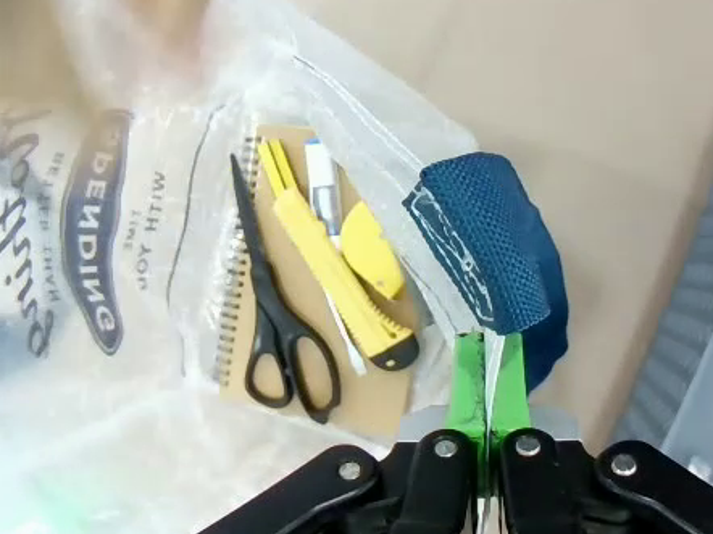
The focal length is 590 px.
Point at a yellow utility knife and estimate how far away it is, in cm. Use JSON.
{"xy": [381, 337], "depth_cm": 33.1}
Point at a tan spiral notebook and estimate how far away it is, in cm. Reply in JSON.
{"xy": [373, 399], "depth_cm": 35.7}
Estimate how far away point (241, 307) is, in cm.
36.1
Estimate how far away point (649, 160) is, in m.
0.361
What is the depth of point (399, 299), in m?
0.339
